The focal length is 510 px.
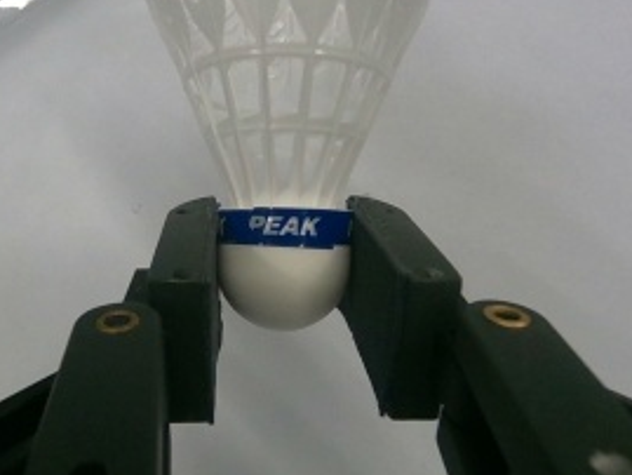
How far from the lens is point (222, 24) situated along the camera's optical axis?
94 millimetres

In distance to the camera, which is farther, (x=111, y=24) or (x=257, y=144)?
(x=111, y=24)

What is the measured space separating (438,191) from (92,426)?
143mm

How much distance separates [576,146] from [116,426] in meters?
0.18

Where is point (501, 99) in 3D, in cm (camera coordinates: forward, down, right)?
(18.9, -4.8, 6.4)

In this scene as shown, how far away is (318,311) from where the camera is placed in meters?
0.10

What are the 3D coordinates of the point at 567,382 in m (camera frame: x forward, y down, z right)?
(0.066, 0.018, 0.030)

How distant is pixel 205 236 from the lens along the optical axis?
0.09 metres

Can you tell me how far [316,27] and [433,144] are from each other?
0.10m

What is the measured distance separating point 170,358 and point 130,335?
0.037ft

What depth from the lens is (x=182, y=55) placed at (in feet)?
0.33

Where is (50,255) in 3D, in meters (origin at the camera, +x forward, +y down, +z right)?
(0.157, 0.006, -0.087)

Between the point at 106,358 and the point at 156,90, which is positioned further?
the point at 156,90

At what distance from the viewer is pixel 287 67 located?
96mm

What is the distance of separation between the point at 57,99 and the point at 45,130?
0.01 metres

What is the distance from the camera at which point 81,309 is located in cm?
15.2

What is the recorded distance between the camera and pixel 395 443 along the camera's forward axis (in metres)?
0.15

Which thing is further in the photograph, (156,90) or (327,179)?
(156,90)

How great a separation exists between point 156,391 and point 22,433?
0.078 ft

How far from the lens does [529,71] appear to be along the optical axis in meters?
0.20

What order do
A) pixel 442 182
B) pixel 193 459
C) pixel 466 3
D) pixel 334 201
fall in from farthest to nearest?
1. pixel 466 3
2. pixel 442 182
3. pixel 193 459
4. pixel 334 201

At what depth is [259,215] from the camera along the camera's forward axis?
0.327ft

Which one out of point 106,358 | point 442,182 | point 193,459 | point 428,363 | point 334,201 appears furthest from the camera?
point 442,182
